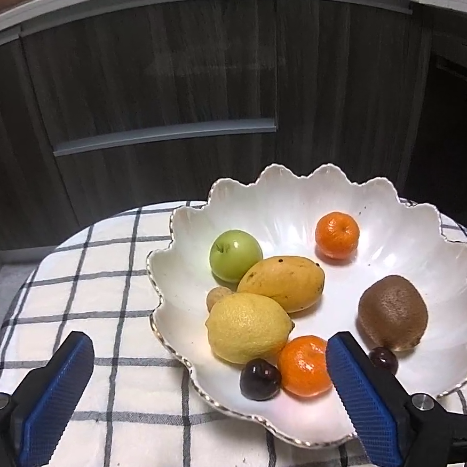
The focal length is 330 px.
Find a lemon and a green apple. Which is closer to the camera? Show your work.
Lemon: pixel (246, 327), depth ≈ 22.5 cm
Green apple: pixel (237, 253), depth ≈ 28.8 cm
Comparison: 22.5 < 28.8
Closer to the camera: lemon
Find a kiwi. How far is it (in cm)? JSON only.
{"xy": [393, 312], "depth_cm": 22.2}
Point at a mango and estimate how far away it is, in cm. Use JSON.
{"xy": [282, 283], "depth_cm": 26.2}
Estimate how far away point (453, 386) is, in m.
0.157
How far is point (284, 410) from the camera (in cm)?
21.3
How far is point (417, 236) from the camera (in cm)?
28.6
